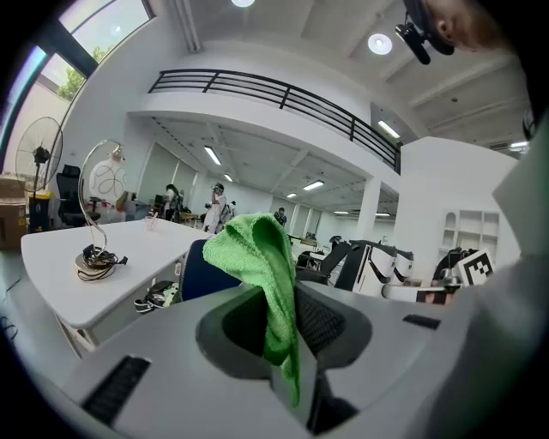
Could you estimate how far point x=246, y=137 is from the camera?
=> About 2676 mm from the camera.
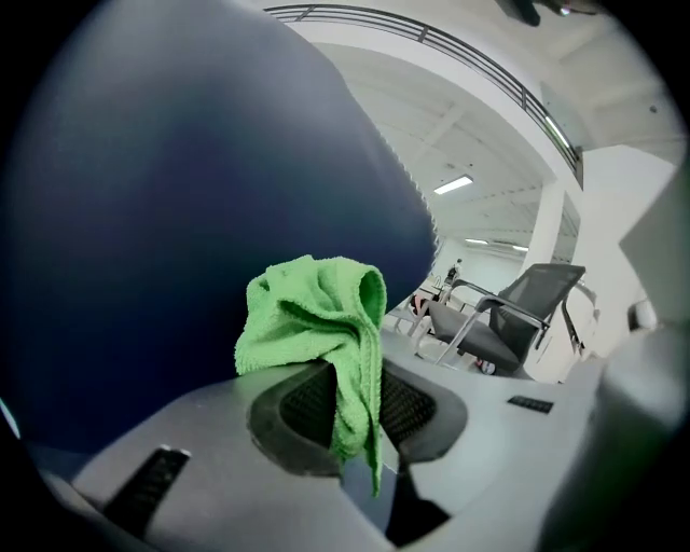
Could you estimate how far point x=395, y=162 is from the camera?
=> About 131 mm from the camera.
